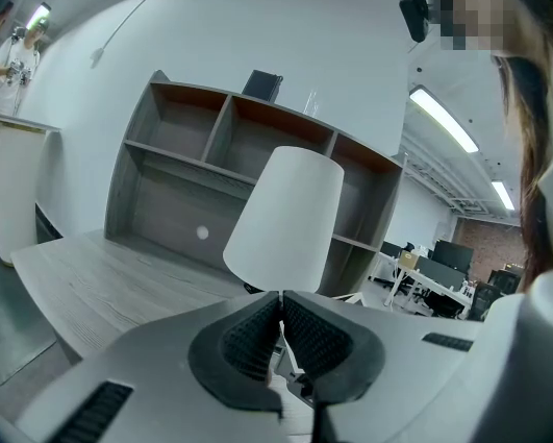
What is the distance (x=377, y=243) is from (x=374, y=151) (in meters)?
0.275

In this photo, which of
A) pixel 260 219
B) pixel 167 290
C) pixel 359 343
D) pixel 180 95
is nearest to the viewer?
pixel 359 343

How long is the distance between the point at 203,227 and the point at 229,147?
29.1 cm

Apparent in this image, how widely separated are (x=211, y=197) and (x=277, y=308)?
19.21 inches

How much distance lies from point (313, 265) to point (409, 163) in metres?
4.261

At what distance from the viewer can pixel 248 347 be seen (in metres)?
0.070

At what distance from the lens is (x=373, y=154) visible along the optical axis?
0.400 metres

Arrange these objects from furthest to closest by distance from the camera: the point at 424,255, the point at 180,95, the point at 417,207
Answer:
the point at 417,207
the point at 424,255
the point at 180,95

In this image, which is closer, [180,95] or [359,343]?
[359,343]

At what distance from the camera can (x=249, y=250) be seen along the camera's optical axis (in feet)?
0.595

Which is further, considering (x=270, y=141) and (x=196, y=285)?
(x=270, y=141)

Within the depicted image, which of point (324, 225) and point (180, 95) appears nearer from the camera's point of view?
point (324, 225)

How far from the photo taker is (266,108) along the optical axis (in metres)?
0.372

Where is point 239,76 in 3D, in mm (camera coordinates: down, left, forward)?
(-547, 146, 459)

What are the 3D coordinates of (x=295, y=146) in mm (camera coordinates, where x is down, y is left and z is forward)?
(-253, -62, 494)

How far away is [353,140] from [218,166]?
1.326 ft

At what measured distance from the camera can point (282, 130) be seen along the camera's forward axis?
0.474m

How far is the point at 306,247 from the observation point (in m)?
0.179

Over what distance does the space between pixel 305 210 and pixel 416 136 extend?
10.787ft

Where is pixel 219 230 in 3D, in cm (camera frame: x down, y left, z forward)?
(3.3, 20.0, 53.2)

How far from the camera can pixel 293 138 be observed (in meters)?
0.488

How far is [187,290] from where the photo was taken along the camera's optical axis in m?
0.376

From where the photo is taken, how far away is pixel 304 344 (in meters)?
0.080
